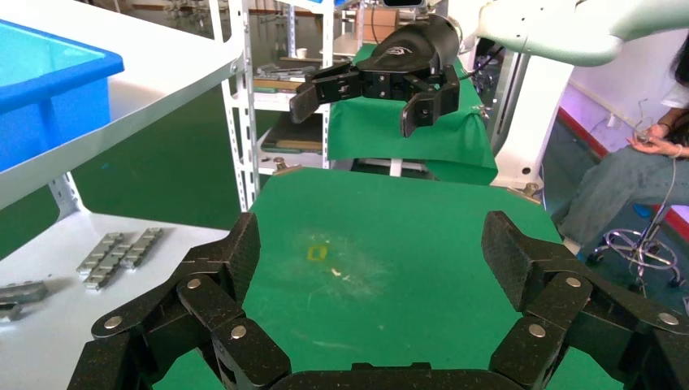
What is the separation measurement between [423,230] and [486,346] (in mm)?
246

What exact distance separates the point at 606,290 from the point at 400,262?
0.49 metres

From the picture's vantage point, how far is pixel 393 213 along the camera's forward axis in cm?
70.3

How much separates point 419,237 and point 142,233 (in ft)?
1.98

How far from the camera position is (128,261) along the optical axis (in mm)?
701

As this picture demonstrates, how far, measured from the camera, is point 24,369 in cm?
52.5

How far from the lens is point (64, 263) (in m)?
0.71

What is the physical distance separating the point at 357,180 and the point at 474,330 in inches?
16.32

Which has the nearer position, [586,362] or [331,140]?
[586,362]

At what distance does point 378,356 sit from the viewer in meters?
0.45

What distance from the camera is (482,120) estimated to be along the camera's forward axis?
4.366ft

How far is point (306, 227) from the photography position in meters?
0.65

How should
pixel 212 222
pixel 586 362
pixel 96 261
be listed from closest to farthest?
pixel 586 362
pixel 96 261
pixel 212 222

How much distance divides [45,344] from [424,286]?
0.61 m

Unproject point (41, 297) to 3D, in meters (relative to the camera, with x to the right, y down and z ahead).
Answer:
(-0.549, 0.178, 0.632)

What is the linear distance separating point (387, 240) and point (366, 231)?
4.4cm

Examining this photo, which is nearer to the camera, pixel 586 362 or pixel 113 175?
pixel 586 362

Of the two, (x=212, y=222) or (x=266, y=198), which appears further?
(x=212, y=222)

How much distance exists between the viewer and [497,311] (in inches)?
20.27

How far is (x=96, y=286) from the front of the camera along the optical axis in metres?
0.65

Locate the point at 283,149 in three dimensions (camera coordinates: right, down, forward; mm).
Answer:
(-326, -263, 1855)

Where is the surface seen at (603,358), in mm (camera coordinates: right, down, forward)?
(75, 47, 102)

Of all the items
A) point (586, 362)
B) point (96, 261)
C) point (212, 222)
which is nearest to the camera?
point (586, 362)
